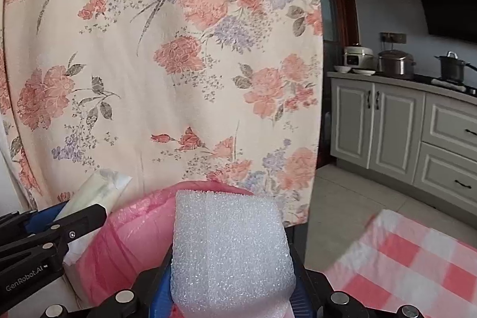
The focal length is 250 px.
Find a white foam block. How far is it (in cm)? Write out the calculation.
Position in the image: (232, 265)
Endpoints: (172, 261), (292, 268)
Apparent size = sqrt((292 - 172)^2 + (268 - 261)^2) = 120 px
Physical size ≈ 5.1 cm
Depth = focal length * physical size / apparent size = 250 * 5.1 / 120 = 10.6 cm
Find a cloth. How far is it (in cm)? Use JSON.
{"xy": [163, 57], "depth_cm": 36.2}
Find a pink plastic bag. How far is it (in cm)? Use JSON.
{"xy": [134, 239], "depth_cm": 34.7}
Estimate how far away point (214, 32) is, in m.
0.38
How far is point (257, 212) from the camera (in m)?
0.12
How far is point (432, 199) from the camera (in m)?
1.24
